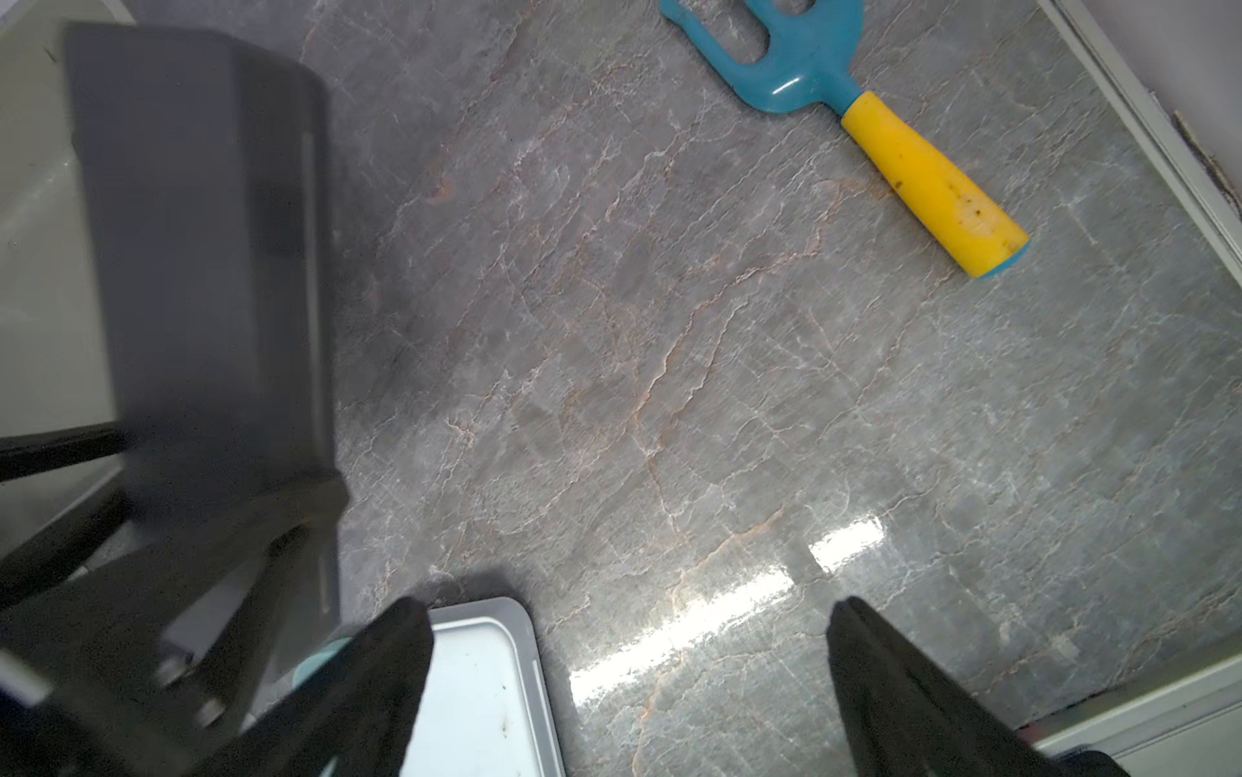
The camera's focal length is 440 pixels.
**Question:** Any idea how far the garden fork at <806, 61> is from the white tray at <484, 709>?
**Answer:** 35.9 cm

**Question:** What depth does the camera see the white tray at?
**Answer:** 23.3 cm

